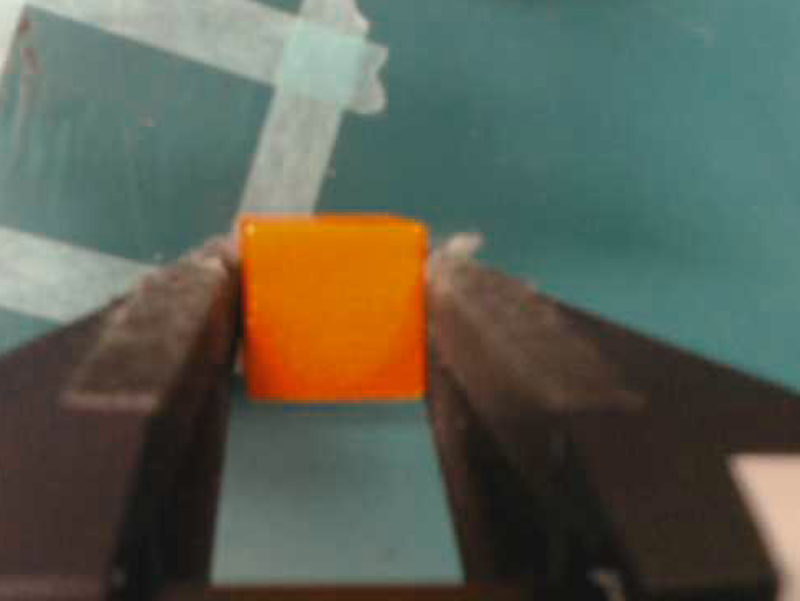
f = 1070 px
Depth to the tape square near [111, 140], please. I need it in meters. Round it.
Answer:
0.16 meters
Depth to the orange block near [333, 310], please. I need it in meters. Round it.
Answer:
0.15 meters
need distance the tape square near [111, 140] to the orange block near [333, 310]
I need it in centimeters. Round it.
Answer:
4 centimeters
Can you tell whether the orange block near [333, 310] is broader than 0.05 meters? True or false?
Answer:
False
